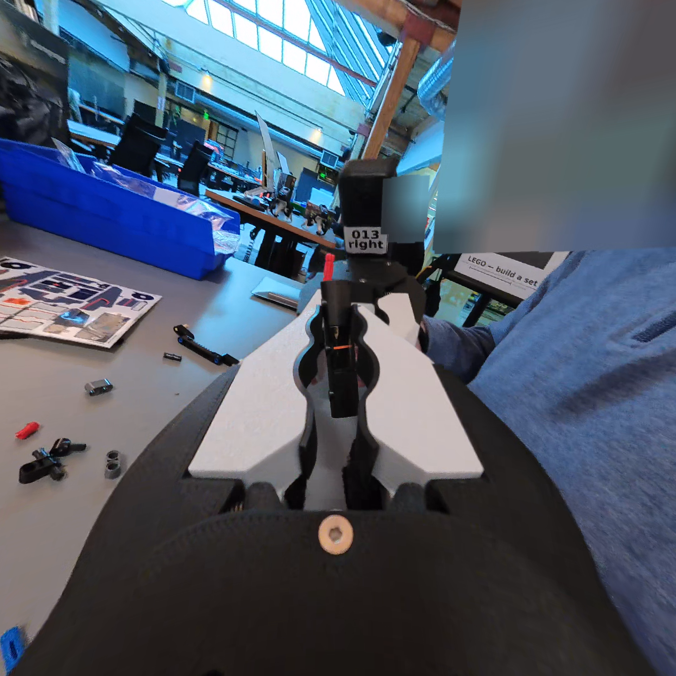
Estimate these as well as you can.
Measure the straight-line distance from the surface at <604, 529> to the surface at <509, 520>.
130 mm

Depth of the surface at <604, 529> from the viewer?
131 mm

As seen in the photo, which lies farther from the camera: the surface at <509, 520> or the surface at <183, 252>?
The surface at <183, 252>

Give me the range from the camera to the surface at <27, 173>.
382 mm

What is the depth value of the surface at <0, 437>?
167 mm

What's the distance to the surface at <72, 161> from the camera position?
425 mm

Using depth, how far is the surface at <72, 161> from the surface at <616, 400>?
686 mm

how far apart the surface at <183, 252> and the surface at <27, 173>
205 mm

